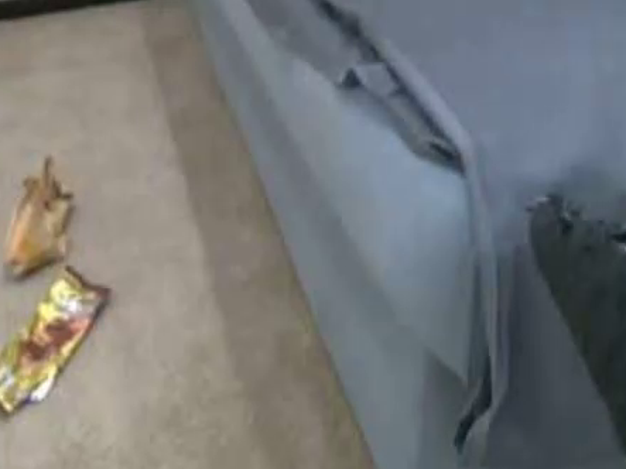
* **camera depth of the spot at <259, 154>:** 109.7 centimetres
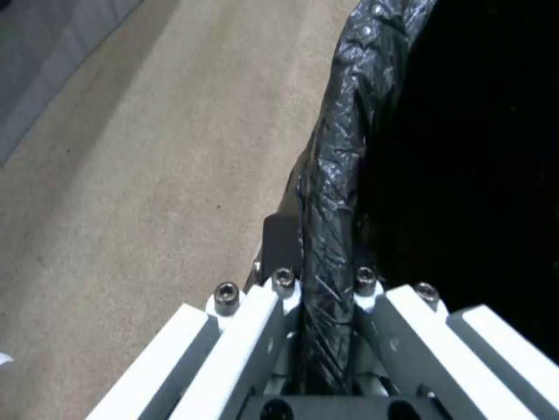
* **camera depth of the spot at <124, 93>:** 56.6 centimetres
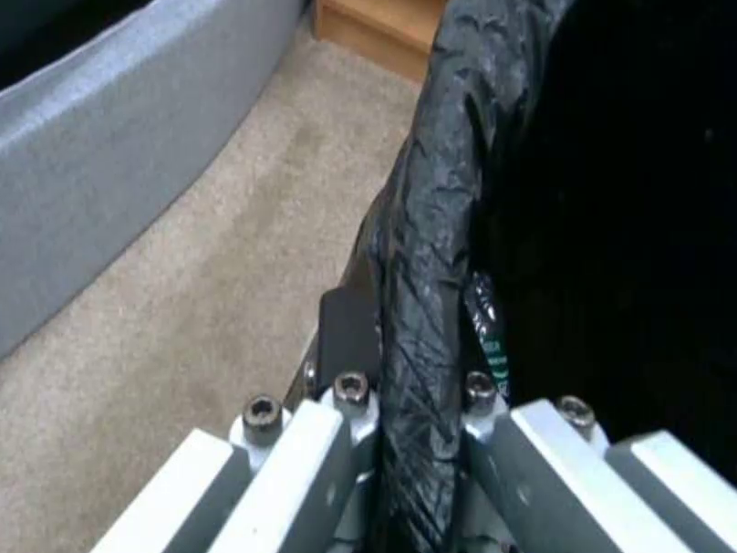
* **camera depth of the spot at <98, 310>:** 49.5 centimetres
